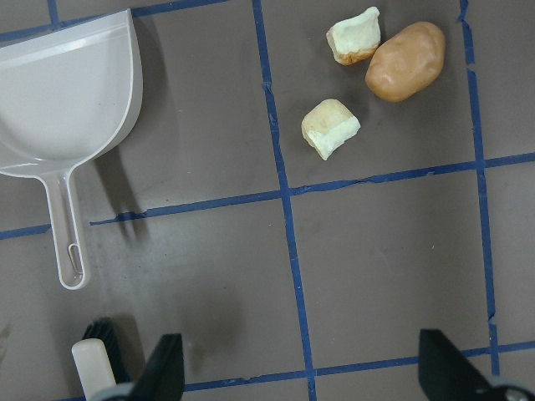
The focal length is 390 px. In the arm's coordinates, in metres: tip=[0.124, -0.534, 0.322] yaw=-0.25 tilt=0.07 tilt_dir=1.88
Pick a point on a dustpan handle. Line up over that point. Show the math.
Dustpan handle: at (62, 198)
Spot straight below the gripper: (289, 232)
Offset right in the picture: about -0.244 m
Offset up in the picture: about 0.052 m
Picture right, in the arm's axes = (cos(yaw), sin(yaw)) = (cos(-0.25), sin(-0.25)) = (0.969, -0.247)
Picture up, in the arm's axes = (-sin(yaw), cos(yaw)) = (0.247, 0.969)
Move = offset right * picture right + offset up * picture up = -0.244 * (0.969, -0.247) + 0.052 * (0.247, 0.969) = (-0.224, 0.111) m
Goal = tip + move = (0.124, -0.534) + (-0.224, 0.111) = (-0.100, -0.423) m
Distance to move = sqrt((-0.224)^2 + 0.111^2) = 0.250 m
Already lined up (within 0.02 m)? 0.250 >= 0.02, so no
